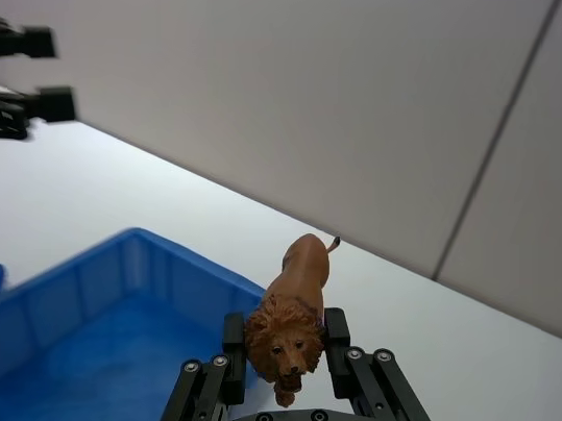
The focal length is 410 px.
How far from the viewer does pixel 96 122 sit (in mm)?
773

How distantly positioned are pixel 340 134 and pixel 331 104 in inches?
1.55

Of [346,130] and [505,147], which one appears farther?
[346,130]

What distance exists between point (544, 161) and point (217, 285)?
0.346 meters

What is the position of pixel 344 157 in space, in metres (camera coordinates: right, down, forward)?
(0.082, -0.068, 0.536)

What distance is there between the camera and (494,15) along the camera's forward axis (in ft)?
1.312

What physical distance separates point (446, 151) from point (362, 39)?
16.0 centimetres

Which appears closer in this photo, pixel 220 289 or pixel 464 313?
pixel 220 289

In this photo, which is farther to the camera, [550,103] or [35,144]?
[35,144]

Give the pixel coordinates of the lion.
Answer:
(300, 286)

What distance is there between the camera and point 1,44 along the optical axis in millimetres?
254

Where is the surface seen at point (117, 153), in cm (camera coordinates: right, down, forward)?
(-27.3, -9.4, 67.9)

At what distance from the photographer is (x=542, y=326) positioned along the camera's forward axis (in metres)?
0.477

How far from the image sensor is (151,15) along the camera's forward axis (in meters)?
0.608

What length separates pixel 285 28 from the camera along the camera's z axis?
1.699ft

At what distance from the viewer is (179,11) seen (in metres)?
0.581

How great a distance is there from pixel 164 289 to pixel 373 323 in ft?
0.725

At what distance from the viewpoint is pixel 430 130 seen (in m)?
0.467
